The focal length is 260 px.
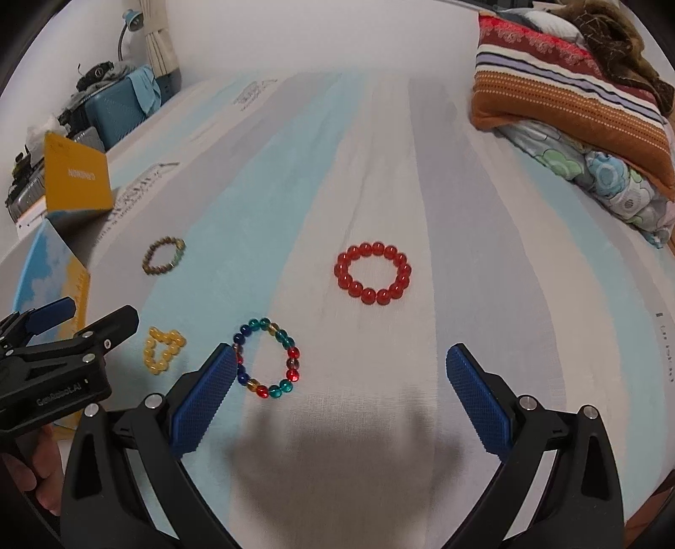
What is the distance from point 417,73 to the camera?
0.77 meters

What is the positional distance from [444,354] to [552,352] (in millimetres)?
133

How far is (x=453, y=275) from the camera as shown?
10.10 inches

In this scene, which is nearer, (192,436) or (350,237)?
(192,436)

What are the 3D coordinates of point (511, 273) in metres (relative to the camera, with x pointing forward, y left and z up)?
(0.261, -0.197, 0.001)

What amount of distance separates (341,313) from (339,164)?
27.4cm

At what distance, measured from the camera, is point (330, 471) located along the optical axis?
0.478 feet

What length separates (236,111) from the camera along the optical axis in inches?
24.13

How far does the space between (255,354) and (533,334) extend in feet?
0.88

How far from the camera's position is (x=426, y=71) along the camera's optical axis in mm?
748

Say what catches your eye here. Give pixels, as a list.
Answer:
- multicolour bracelet (268, 358)
- red bracelet (373, 273)

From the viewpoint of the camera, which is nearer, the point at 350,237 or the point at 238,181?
the point at 350,237

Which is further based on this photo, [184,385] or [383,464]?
[383,464]

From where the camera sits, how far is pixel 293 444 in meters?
0.16

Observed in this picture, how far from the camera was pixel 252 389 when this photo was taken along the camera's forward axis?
0.18 meters

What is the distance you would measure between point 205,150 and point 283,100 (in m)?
0.33

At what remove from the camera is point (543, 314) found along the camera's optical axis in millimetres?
225

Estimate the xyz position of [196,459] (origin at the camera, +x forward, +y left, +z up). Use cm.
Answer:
(14.1, 11.7, -14.5)
